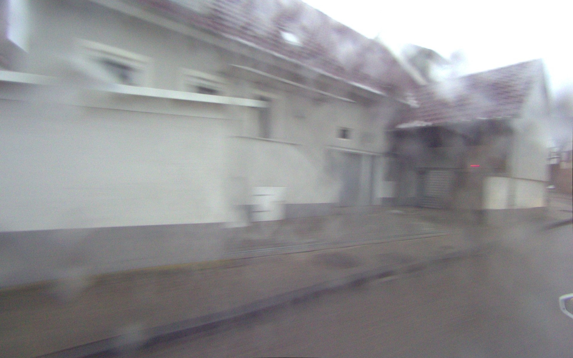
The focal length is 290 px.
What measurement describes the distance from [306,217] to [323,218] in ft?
1.62

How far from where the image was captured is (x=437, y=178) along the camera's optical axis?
45.2 feet

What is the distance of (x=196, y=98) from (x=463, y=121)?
10111mm

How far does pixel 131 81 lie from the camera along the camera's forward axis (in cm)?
378

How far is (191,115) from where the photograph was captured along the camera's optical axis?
4.33 metres

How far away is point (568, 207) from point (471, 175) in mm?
6822

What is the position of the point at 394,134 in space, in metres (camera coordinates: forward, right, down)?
(13.24, 4.78, -2.02)

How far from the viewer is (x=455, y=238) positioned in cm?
725

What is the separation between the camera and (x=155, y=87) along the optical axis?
3.94m

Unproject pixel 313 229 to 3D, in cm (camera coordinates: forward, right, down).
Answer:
(692, 58, 109)

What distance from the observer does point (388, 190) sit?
551 inches

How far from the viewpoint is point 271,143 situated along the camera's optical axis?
8.01 metres

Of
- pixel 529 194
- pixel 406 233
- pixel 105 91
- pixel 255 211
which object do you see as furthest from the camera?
pixel 529 194

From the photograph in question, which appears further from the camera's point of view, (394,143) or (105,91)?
(394,143)

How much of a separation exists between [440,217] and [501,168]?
100 inches

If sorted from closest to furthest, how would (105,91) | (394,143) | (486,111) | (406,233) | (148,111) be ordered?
(105,91) < (148,111) < (406,233) < (486,111) < (394,143)

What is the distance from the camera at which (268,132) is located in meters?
9.57

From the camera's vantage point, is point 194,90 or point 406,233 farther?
point 406,233

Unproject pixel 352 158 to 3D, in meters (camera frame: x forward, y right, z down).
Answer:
(12.42, 2.67, -0.93)

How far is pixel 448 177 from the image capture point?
1505cm

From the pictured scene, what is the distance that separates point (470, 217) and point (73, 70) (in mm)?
11210

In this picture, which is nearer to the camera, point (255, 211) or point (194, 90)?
point (194, 90)

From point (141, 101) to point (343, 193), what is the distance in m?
9.32
